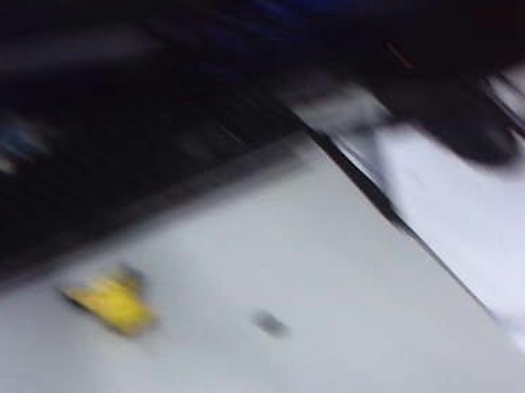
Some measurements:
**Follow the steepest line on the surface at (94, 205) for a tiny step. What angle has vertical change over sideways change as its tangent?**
6 degrees

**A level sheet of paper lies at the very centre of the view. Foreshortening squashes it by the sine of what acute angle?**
35 degrees

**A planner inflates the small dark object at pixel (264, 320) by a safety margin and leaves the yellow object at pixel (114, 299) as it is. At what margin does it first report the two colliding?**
81 mm

